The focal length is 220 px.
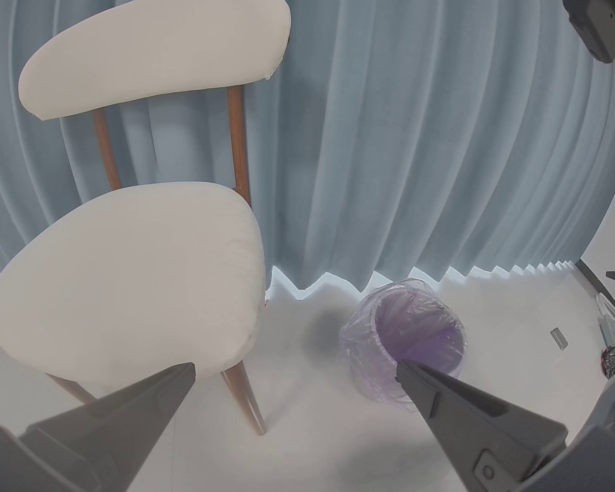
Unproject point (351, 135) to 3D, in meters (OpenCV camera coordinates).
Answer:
(0.111, -0.272, 0.500)

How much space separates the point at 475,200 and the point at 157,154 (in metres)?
0.910

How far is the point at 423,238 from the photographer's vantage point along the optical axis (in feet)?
2.104

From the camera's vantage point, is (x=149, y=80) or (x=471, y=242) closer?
(x=149, y=80)

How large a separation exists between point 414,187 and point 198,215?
0.580 m

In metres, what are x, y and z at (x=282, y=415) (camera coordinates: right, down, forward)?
(-0.054, 0.406, 0.428)

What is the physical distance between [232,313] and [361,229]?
0.508 m

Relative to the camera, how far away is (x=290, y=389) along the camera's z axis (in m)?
0.485

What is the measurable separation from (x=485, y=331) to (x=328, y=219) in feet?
2.542

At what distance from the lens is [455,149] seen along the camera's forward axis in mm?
478

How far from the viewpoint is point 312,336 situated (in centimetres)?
62.6

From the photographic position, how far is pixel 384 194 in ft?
1.745

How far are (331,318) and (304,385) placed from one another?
0.792ft

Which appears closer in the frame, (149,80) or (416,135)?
(149,80)

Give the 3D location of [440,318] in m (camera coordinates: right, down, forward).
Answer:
(0.312, 0.165, 0.445)

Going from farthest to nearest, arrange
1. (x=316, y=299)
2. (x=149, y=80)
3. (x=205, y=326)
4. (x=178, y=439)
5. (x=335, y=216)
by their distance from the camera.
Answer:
(x=316, y=299) → (x=335, y=216) → (x=178, y=439) → (x=149, y=80) → (x=205, y=326)

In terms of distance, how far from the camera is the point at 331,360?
0.569 m

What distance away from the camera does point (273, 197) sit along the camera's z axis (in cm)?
58.3

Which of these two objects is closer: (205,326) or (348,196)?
(205,326)

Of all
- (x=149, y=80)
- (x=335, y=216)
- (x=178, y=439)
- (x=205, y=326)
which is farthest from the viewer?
(x=335, y=216)

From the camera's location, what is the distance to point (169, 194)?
1.044ft

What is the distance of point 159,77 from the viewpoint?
0.263 metres

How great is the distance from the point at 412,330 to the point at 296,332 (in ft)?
1.097
